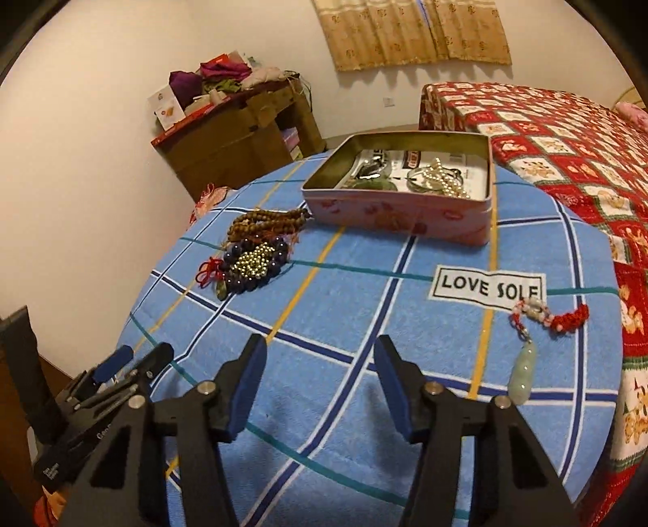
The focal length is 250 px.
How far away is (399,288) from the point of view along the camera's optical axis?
0.616 ft

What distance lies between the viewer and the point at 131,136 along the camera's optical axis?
2.927 feet

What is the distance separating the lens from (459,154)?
256 mm

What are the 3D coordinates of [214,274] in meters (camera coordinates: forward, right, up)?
(0.287, -0.125, 0.003)

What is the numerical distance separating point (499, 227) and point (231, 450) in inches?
11.27

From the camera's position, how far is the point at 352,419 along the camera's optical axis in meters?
0.13

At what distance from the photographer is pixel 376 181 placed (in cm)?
27.6

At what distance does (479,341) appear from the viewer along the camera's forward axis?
0.14 meters

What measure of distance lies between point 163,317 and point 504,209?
40.3 cm

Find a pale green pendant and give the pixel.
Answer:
(526, 364)

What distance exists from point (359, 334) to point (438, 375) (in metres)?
0.07

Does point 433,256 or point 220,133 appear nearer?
point 433,256

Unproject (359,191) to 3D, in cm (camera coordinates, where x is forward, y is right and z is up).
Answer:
(21.7, 4.0, 7.9)

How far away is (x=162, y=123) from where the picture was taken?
96.1 centimetres

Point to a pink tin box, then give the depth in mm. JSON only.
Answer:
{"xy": [399, 211], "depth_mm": 208}

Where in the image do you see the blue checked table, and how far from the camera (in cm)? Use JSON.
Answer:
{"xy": [356, 307], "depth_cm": 19.2}

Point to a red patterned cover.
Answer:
(566, 133)

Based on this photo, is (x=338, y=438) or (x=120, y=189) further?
(x=120, y=189)

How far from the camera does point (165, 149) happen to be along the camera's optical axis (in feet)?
3.59

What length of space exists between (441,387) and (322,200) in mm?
218

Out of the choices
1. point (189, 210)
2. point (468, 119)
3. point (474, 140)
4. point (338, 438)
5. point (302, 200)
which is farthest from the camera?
point (189, 210)
